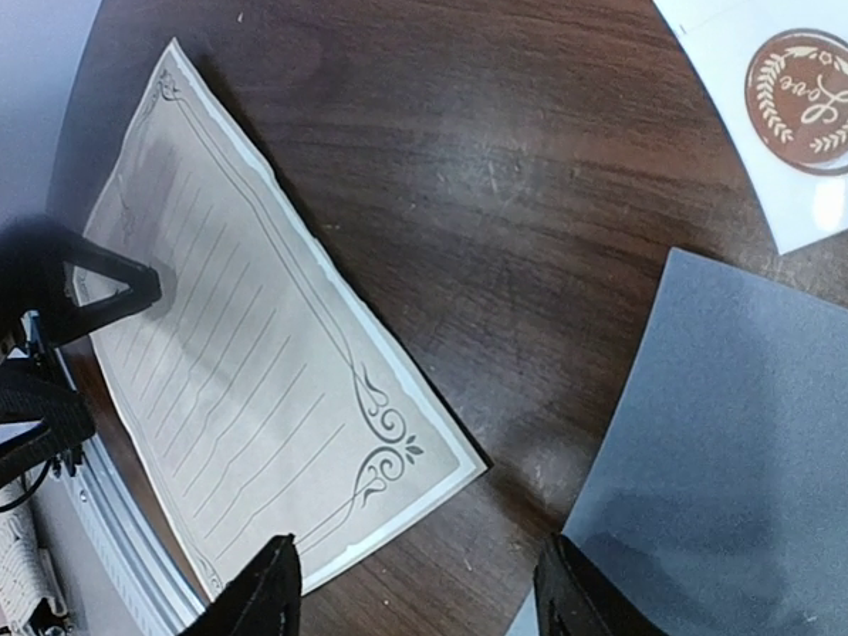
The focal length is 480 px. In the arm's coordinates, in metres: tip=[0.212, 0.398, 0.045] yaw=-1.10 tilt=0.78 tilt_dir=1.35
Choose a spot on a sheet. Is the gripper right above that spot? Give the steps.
Sheet: pixel (279, 415)
Where the gripper would land: (489, 519)
Gap right in the image ~ -0.082 m
Gap up in the image ~ 0.022 m
Image right, in the arm's axes = (cos(yaw), sin(yaw)) = (cos(-1.10), sin(-1.10)) = (0.454, -0.891)
Image up, in the arm's axes = (-sin(yaw), cos(yaw)) = (0.891, 0.454)
Move = gap right * image right + gap up * image up = -0.082 * (0.454, -0.891) + 0.022 * (0.891, 0.454) = (-0.018, 0.083) m
Target = tip + move = (0.212, 0.398) + (-0.018, 0.083) = (0.194, 0.481) m
Length of the move = sqrt((-0.018)**2 + 0.083**2) = 0.085 m
Lined up (within 0.02 m)? 0.085 >= 0.02, so no
